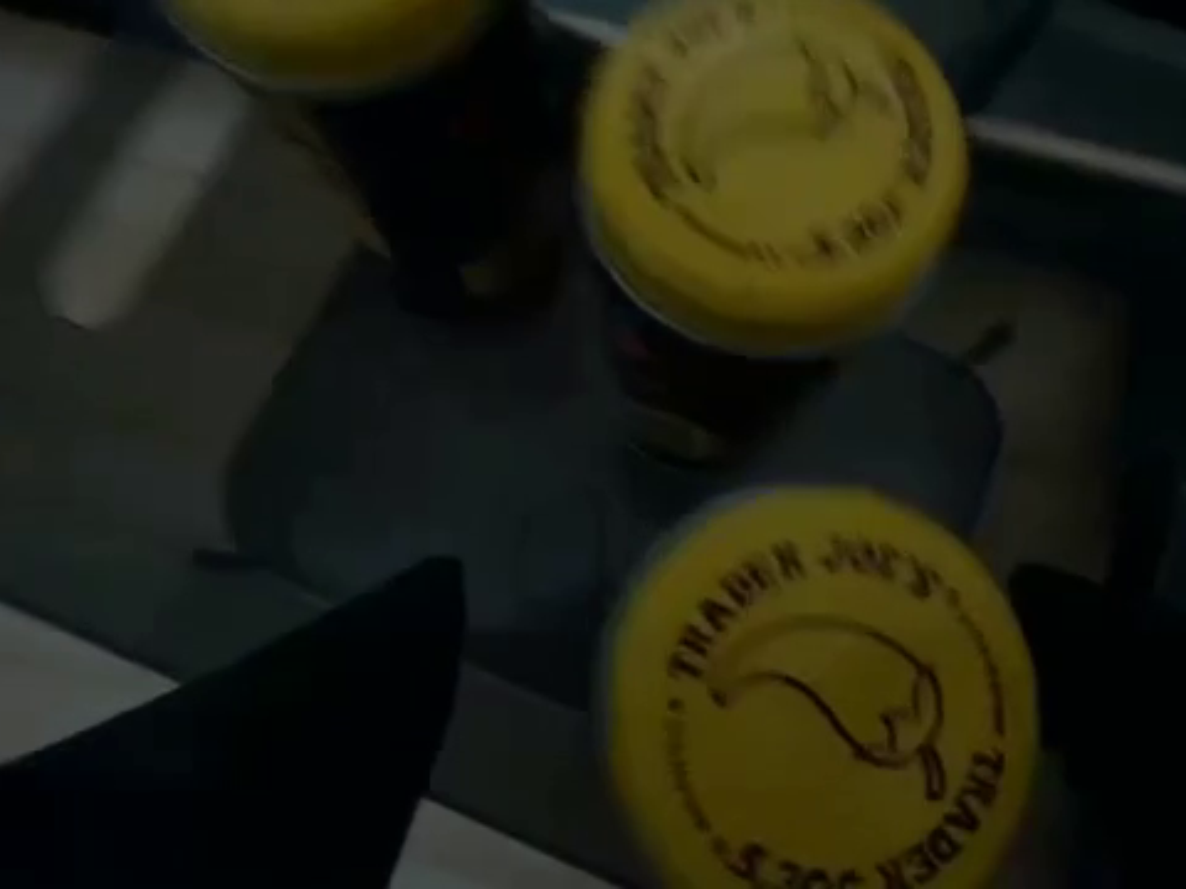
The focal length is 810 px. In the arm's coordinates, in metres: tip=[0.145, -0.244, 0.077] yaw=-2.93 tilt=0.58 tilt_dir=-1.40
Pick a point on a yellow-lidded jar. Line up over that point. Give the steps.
Yellow-lidded jar: pixel (816, 680)
Spot straight below the gripper: (748, 583)
Offset right in the picture ≈ 0.004 m
Offset up in the picture ≈ -0.011 m
Picture right, in the arm's axes = (cos(yaw), sin(yaw)) = (cos(-2.93), sin(-2.93)) = (-0.978, -0.210)
Picture up, in the arm's axes = (-sin(yaw), cos(yaw)) = (0.210, -0.978)
Move = offset right × picture right + offset up × picture up = 0.004 × (-0.978, -0.210) + (-0.011) × (0.210, -0.978) = (-0.006, 0.010) m
New position = tip + move = (0.145, -0.244) + (-0.006, 0.010) = (0.139, -0.234) m
Distance to move = √((-0.006)² + 0.010²) = 0.012 m
Lined up before the move (within 0.02 m)? 0.012 < 0.02, so yes
